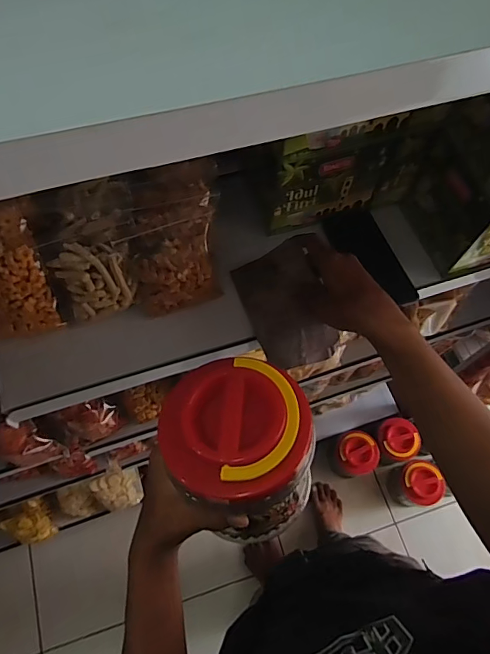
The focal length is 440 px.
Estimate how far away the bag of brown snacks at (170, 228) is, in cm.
56.4
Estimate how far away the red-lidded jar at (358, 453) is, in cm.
159.1
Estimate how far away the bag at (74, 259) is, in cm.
53.6
